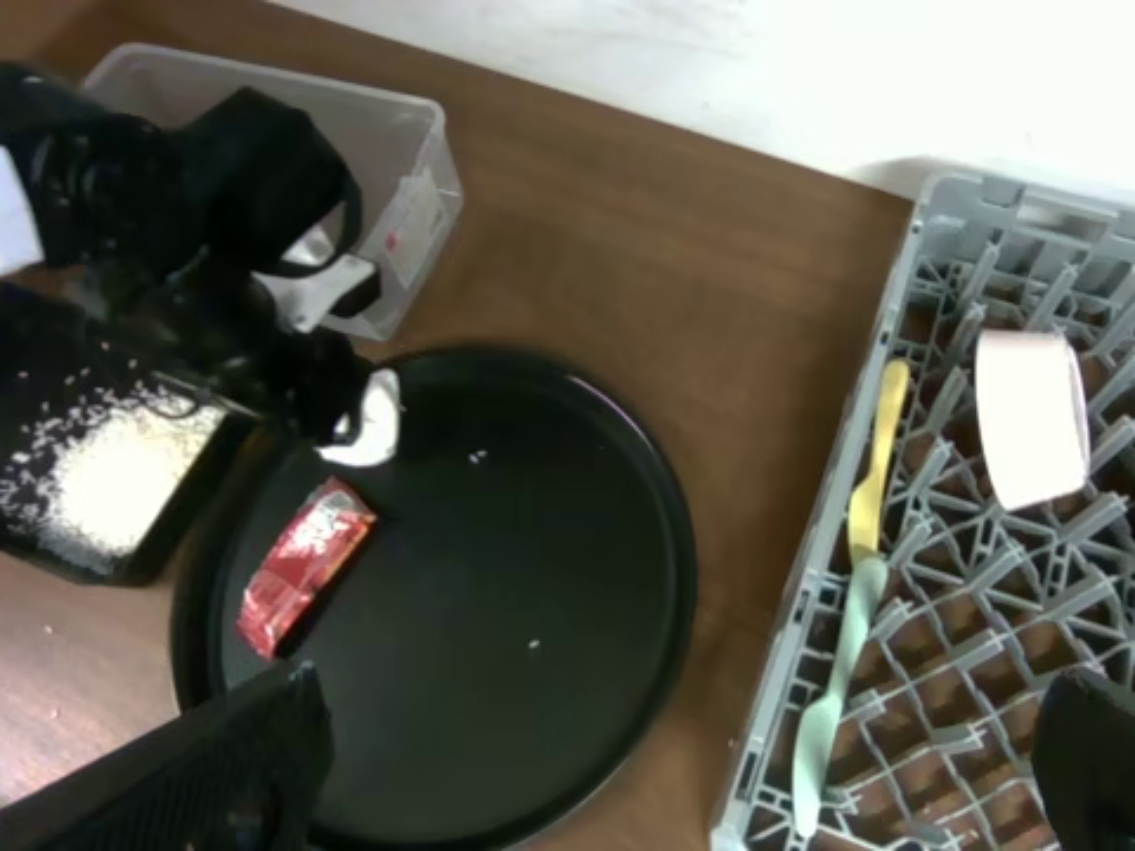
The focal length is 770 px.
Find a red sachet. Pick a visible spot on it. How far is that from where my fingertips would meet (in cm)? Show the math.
Where the fingertips would meet: pixel (681, 705), depth ≈ 9.5 cm
Red sachet: pixel (325, 533), depth ≈ 55.1 cm
Ahead = object depth - fingertip depth = 55.1 - 9.5 = 45.6 cm
Right of the fingertips ≈ -25.8 cm
Down from the fingertips ≈ 4.4 cm
Distance = √(ahead² + right² + down²) = √(45.6² + (-25.8)² + 4.4²) = 52.6 cm
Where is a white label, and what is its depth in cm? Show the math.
Location: (410, 239)
Opposite edges: (402, 279), (429, 174)
Size in the image = √((429 - 402)² + (279 - 174)²) = 108 px
Physical size ≈ 8.7 cm
Depth = focal length · physical size / size in the image = 770 · 8.7 / 108 = 62.0 cm
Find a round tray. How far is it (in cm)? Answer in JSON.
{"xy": [493, 639], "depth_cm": 52.8}
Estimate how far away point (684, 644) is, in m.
0.52
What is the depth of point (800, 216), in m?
0.68
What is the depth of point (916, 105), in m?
0.59
